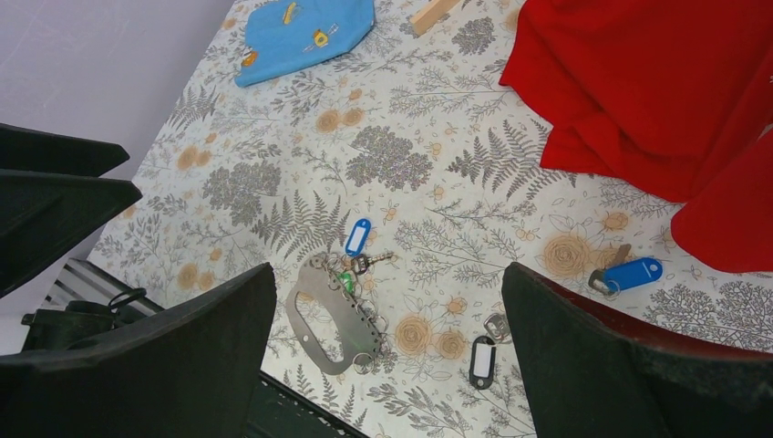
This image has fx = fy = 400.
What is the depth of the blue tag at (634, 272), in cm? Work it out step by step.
Physical size ≈ 5.1 cm
Edge pixels: (603, 282), (661, 265)
Size in the image = √((661 - 603)² + (282 - 265)²) = 60 px
Depth = focal length · physical size / size in the image = 400 · 5.1 / 60 = 34.0 cm
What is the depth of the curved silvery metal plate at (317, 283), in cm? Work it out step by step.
Physical size ≈ 8.3 cm
Edge pixels: (299, 340), (354, 299)
Size in the image = √((354 - 299)² + (340 - 299)²) = 69 px
Depth = focal length · physical size / size in the image = 400 · 8.3 / 69 = 48.1 cm
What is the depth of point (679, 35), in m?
0.29
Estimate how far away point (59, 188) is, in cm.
20.3
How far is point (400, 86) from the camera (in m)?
0.54
